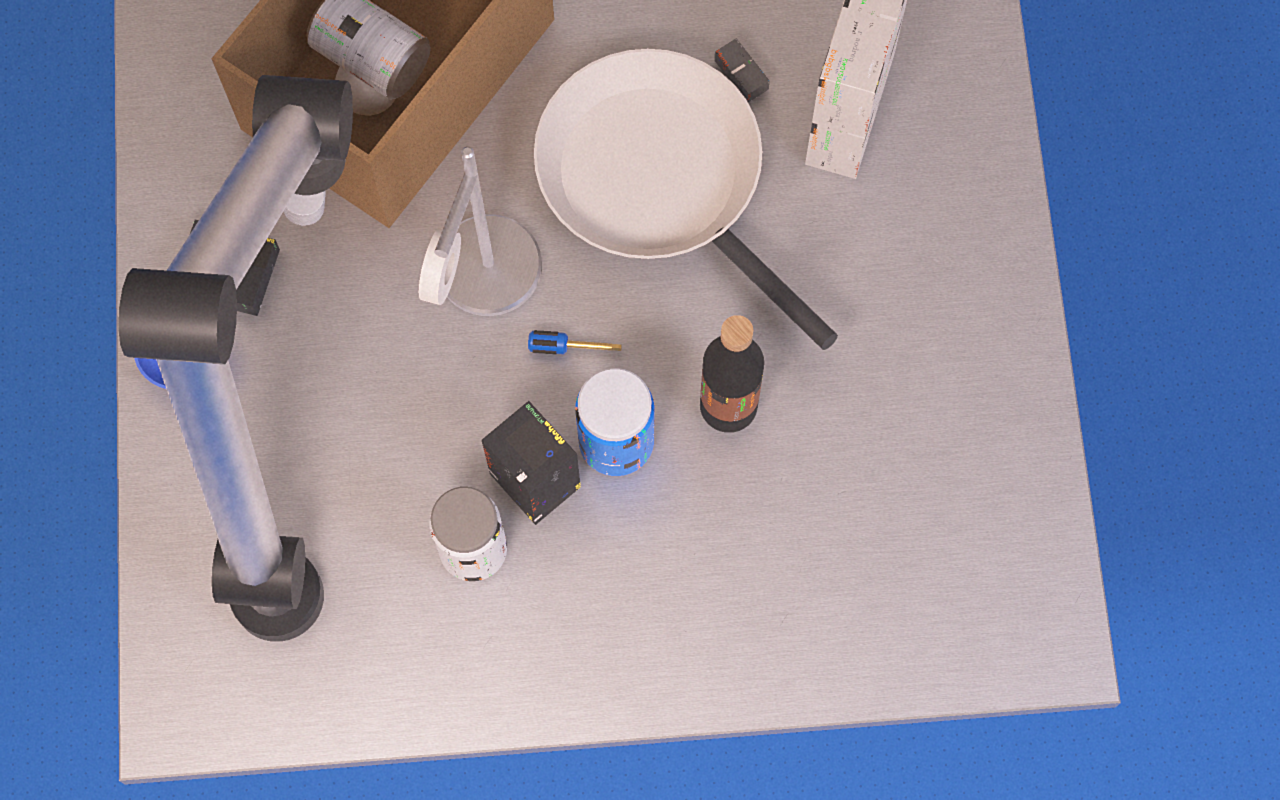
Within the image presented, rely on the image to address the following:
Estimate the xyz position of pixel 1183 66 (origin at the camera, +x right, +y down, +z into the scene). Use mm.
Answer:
(817, -501, 3335)

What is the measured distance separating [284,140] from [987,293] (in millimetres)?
813

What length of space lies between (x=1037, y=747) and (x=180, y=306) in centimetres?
169.8

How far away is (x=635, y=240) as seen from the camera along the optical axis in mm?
2344

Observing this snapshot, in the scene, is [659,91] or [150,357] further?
[659,91]

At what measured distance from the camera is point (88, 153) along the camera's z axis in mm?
3298

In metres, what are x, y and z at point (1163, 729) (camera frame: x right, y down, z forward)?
(0.715, 0.450, 3.032)

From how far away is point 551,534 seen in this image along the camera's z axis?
88.64 inches

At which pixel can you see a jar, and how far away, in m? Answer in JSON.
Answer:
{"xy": [468, 533], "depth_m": 2.121}

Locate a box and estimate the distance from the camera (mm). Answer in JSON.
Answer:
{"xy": [853, 83], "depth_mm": 2171}

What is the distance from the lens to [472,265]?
2326mm

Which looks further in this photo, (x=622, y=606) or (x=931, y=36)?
(x=931, y=36)

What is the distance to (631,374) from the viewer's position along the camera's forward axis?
2.163m

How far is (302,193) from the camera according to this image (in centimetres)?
207.4

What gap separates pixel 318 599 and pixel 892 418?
2.008 ft

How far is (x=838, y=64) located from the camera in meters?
2.178

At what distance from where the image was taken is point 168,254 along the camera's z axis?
2.346 meters

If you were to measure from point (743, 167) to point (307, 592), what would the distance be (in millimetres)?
638

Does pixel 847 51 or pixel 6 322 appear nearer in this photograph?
pixel 847 51
